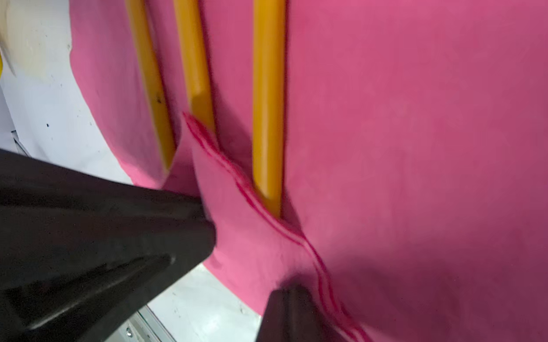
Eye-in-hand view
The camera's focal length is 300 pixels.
In this image, is point [415, 121] over 2.8 centimetres away from the camera? Yes or no?
Yes
How far is point [199, 19] from me, looking through this camera? I need it in cm.
Around 8.2 centimetres
What's the distance to point [89, 101] from the camera position? I need it in cm.
Around 17.2 centimetres
Guess how far point [492, 319] is from the lens. I need it in cm.
Around 5.9 centimetres
